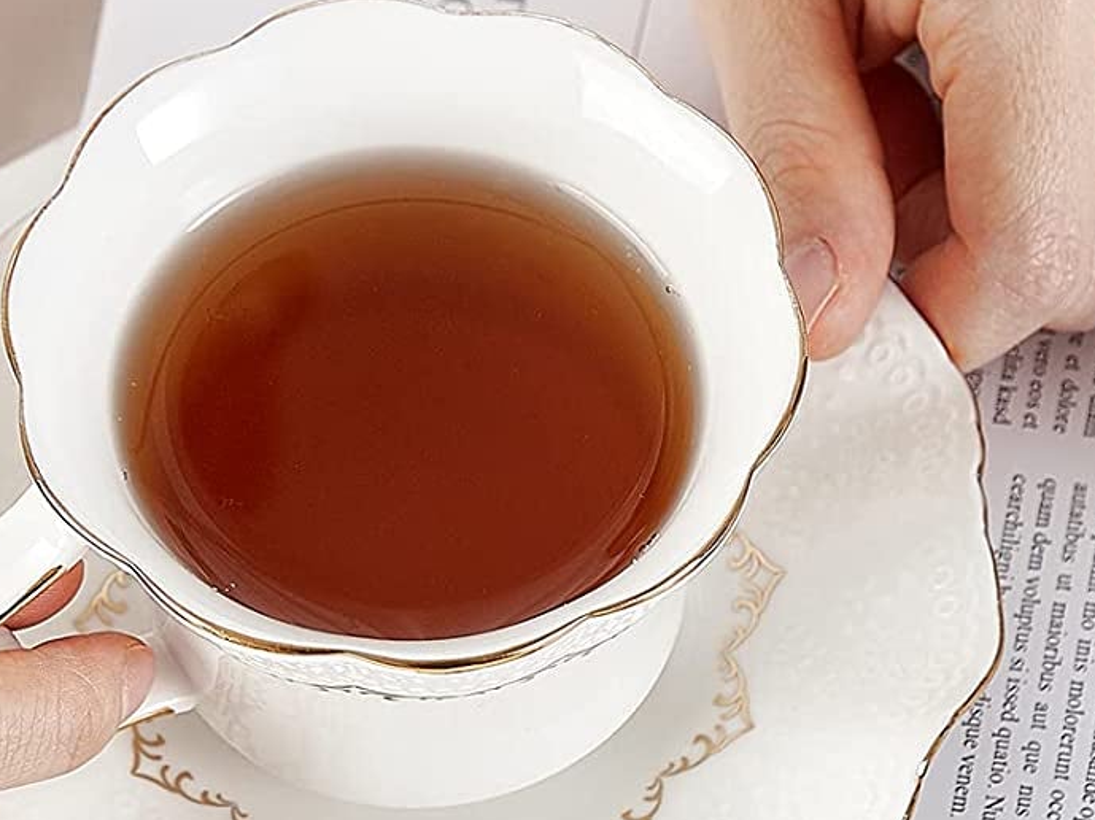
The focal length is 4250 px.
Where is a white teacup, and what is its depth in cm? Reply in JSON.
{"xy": [315, 126], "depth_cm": 48.9}
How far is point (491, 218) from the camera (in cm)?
49.6
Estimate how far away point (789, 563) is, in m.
0.52
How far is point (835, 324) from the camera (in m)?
0.52
